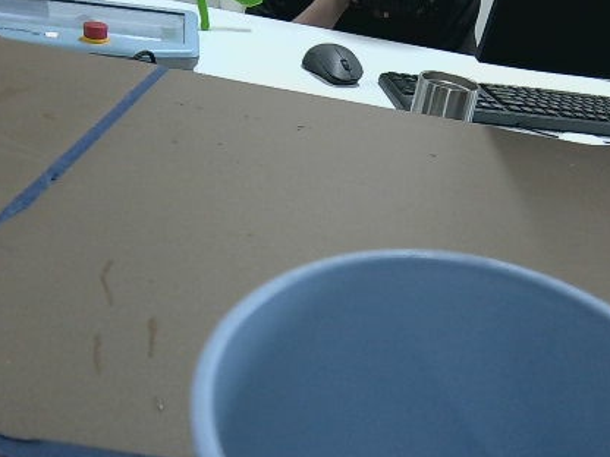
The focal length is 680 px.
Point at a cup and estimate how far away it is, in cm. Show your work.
Location: (443, 94)
Opposite edges: (415, 90), (476, 100)
Size in pixels = √((476 − 415)² + (100 − 90)²) = 62 px
Physical size ≈ 5.5 cm
Distance from the camera = focal length × physical size ÷ size in pixels = 680 × 5.5 ÷ 62 = 60.3 cm
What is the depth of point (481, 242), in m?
0.397
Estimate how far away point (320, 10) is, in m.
1.314
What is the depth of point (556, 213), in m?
0.454
